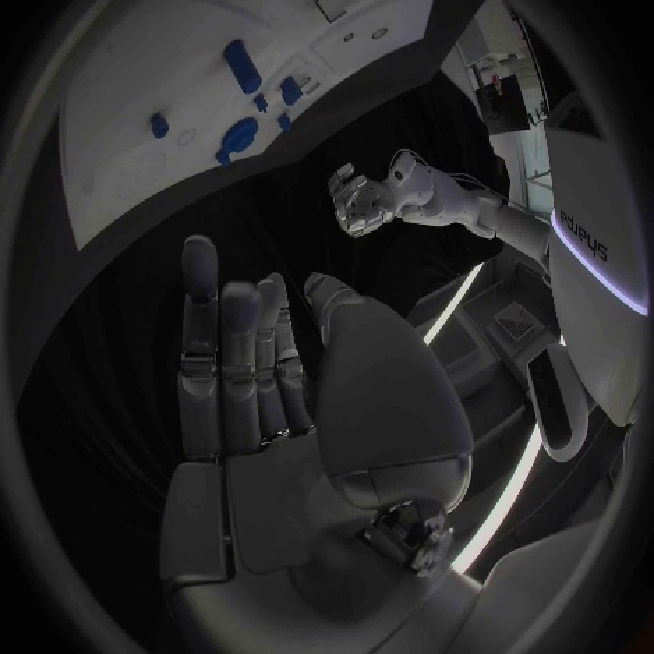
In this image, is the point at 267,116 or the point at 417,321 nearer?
the point at 267,116

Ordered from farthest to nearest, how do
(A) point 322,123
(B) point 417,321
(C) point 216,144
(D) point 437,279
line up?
(B) point 417,321 > (D) point 437,279 > (A) point 322,123 > (C) point 216,144

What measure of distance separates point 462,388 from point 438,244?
1494 mm

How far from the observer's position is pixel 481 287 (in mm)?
2423

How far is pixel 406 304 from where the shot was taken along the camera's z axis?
3.841 ft

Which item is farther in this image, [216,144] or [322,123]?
[322,123]

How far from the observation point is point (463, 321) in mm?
2257

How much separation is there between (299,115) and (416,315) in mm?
2834

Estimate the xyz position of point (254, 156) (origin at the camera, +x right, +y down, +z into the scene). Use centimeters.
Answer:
(-16.3, -31.0, 34.2)

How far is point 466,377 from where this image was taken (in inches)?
70.96

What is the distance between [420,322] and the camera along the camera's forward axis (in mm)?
2622

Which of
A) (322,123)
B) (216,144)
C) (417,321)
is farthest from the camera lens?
(417,321)

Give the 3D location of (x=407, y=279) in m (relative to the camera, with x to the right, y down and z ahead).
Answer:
(0.495, -0.230, 1.082)

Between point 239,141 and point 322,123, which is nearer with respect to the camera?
point 239,141

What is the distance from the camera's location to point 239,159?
0.992ft

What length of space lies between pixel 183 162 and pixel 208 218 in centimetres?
20.3

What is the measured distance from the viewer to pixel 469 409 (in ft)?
5.72

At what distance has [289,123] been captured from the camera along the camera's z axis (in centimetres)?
25.5

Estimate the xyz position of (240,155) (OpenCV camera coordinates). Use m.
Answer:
(-0.171, -0.274, 0.291)

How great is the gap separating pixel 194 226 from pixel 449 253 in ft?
4.85

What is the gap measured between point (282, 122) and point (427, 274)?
117.5 centimetres

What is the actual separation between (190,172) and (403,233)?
97.8 cm

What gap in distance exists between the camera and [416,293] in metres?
1.18
